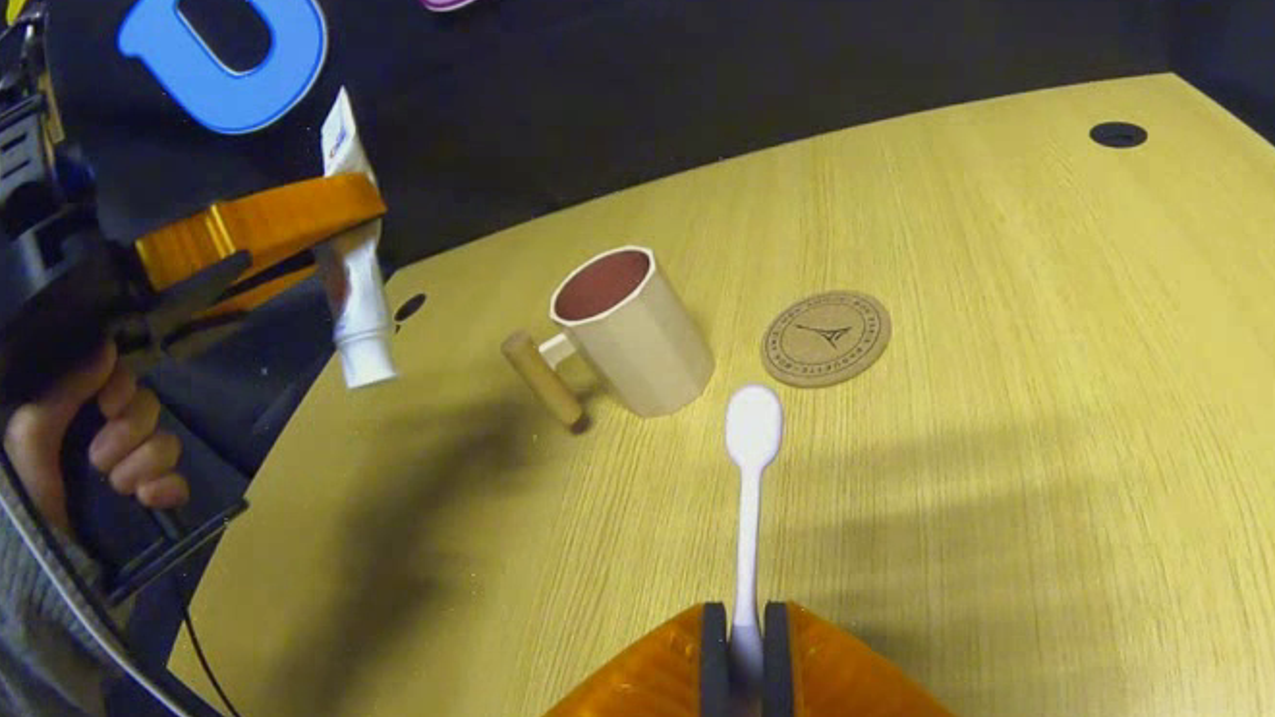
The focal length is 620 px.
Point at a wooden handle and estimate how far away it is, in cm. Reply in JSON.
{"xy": [545, 379], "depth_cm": 38.2}
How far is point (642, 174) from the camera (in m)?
0.695
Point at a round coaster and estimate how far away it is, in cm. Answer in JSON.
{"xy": [827, 337], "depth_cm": 41.7}
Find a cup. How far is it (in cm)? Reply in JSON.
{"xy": [636, 331], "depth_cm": 37.6}
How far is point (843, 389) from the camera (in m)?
0.380
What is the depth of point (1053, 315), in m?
0.350
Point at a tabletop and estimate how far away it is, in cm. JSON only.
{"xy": [1123, 462], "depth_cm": 25.8}
